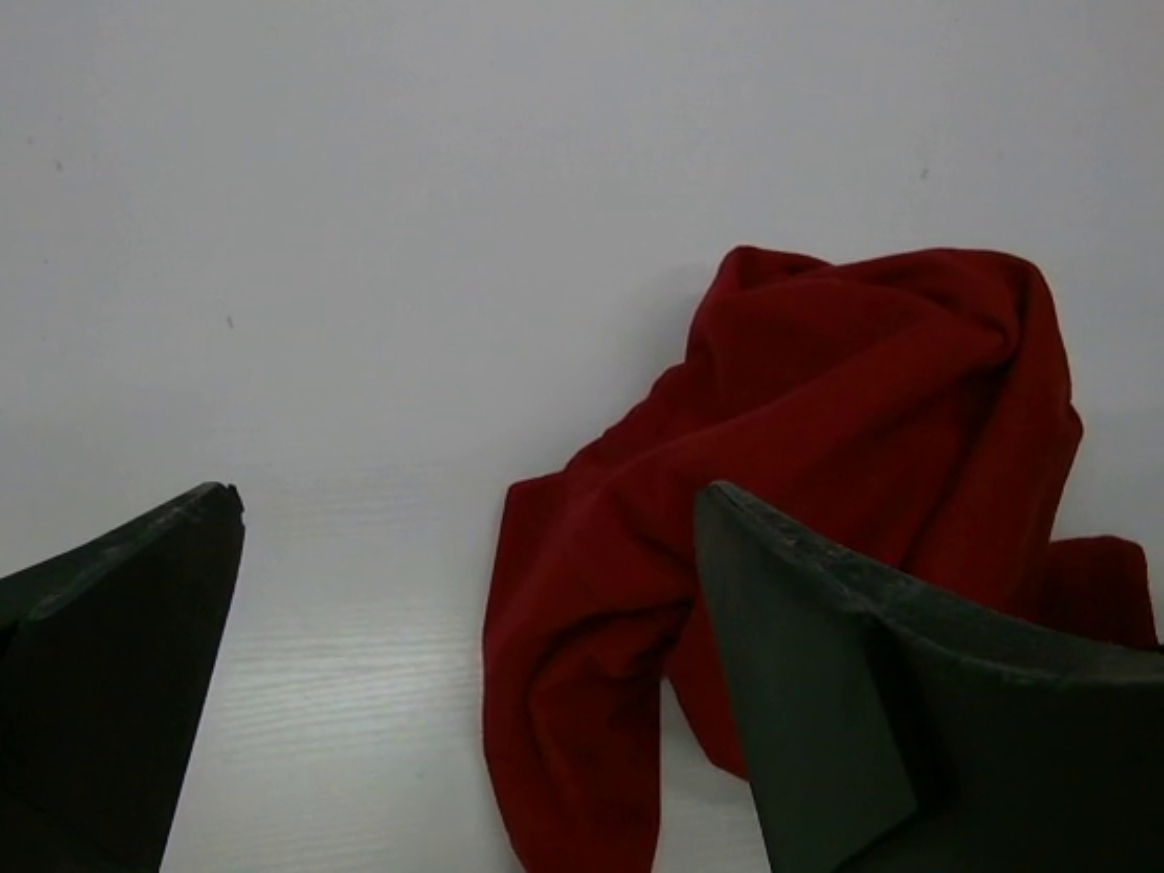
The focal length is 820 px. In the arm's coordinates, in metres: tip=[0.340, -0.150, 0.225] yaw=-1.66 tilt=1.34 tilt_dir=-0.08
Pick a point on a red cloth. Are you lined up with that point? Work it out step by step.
Red cloth: pixel (882, 396)
Spot straight below the gripper: (495, 656)
Offset right in the picture ≈ 0.129 m
Offset up in the picture ≈ 0.069 m
Picture right, in the arm's axes = (cos(yaw), sin(yaw)) = (cos(-1.66), sin(-1.66)) = (-0.089, -0.996)
Picture up, in the arm's axes = (-sin(yaw), cos(yaw)) = (0.996, -0.089)
Move = offset right × picture right + offset up × picture up = 0.129 × (-0.089, -0.996) + 0.069 × (0.996, -0.089) = (0.057, -0.135) m
New position = tip + move = (0.340, -0.150) + (0.057, -0.135) = (0.397, -0.285) m
Length of the move = √(0.057² + (-0.135)²) = 0.147 m
Lined up (within 0.02 m)? 0.147 ≥ 0.02, so no
